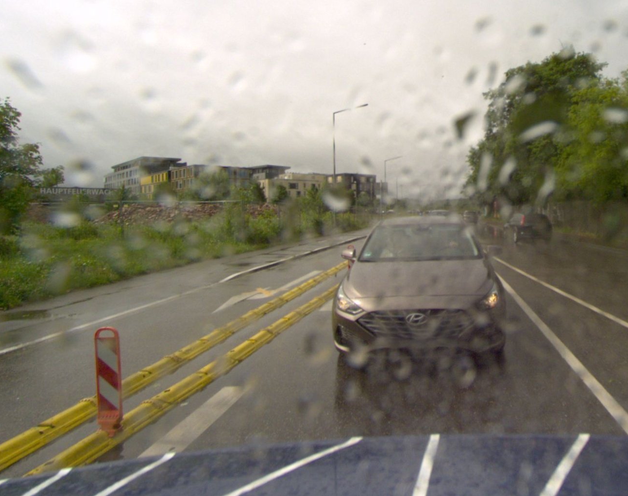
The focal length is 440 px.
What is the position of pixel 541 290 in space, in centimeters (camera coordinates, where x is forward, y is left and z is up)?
(816, -461, -91)

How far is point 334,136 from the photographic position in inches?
1199

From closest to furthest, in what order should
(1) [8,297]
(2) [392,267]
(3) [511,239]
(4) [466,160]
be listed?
(2) [392,267] < (1) [8,297] < (3) [511,239] < (4) [466,160]

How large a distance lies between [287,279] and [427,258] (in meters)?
5.95

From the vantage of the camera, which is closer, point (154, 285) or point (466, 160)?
point (154, 285)

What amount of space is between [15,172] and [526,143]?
25.3 metres

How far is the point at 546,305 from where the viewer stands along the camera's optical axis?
22.7 ft

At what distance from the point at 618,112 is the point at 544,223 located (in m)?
6.16

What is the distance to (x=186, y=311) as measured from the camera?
8.73 metres

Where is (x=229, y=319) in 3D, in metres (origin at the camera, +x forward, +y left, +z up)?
(7.89, 1.19, -1.12)

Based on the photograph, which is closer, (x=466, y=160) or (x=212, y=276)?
(x=212, y=276)

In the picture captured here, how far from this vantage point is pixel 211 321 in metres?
7.82

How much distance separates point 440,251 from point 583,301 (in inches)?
131

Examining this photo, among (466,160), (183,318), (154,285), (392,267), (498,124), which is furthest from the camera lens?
(466,160)

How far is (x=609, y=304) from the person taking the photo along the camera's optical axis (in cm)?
669

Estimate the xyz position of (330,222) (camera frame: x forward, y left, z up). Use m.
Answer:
(31.35, -1.49, 1.78)

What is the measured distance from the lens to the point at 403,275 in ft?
16.0

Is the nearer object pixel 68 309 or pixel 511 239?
pixel 68 309

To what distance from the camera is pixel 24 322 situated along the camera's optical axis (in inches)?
374

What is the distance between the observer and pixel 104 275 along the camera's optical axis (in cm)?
1170

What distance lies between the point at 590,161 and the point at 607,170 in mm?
1092

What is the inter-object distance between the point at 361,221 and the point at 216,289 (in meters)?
30.6

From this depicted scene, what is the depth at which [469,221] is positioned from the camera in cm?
4548
